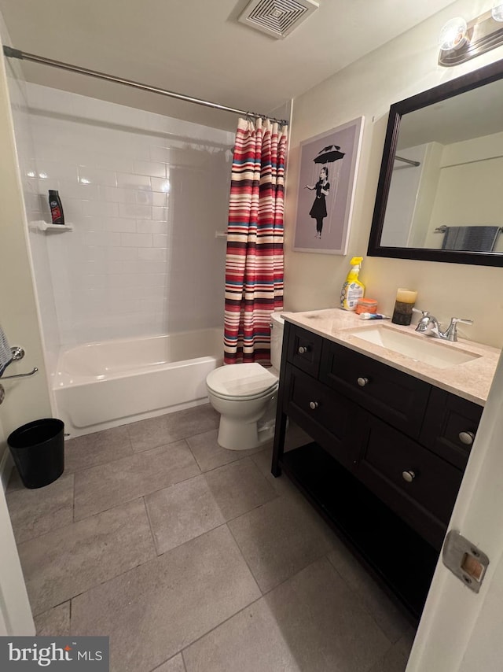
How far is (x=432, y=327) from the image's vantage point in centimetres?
128

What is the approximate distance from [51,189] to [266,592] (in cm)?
272

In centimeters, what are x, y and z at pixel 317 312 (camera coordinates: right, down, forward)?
(35, -13, 156)

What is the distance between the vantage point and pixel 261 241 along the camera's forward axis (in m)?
2.11

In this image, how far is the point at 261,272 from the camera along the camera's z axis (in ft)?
7.06

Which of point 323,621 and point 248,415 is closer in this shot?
point 323,621

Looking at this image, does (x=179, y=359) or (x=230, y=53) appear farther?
(x=179, y=359)

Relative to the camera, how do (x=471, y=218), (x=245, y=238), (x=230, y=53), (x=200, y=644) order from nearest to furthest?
(x=200, y=644), (x=471, y=218), (x=230, y=53), (x=245, y=238)

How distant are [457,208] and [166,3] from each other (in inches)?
59.4

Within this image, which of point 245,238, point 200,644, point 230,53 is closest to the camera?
point 200,644

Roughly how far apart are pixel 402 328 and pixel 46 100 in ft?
8.81

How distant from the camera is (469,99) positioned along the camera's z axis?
1.17m

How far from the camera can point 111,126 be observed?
218 centimetres

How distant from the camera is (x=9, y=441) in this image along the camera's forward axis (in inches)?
58.1

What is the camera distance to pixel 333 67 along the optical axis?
162 cm

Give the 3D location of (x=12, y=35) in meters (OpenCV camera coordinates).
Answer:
(-1.20, -1.51, 1.46)

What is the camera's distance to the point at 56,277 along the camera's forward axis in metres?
2.24

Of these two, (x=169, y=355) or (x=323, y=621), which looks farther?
(x=169, y=355)

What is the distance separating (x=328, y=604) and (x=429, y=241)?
154cm

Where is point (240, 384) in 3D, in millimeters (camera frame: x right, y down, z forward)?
(-69, 291, 1750)

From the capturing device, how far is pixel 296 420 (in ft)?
4.66

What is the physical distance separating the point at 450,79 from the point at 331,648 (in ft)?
7.25

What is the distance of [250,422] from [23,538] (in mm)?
1176
